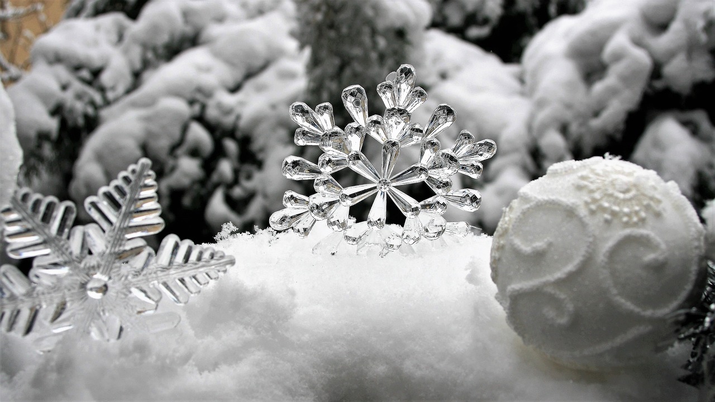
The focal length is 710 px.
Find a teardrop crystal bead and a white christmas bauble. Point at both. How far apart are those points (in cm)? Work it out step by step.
Teardrop crystal bead: at (404, 84), depth ≈ 31.7 cm
White christmas bauble: at (597, 262), depth ≈ 25.6 cm
Difference across the image ≈ 9.9 cm
Depth difference = 31.7 - 25.6 = 6.1 cm
Total distance = sqrt(difference across the image^2 + depth difference^2) = sqrt(9.9^2 + 6.1^2) = 11.6 cm
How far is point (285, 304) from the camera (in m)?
0.284
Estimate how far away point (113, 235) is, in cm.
26.8
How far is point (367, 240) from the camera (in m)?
0.330
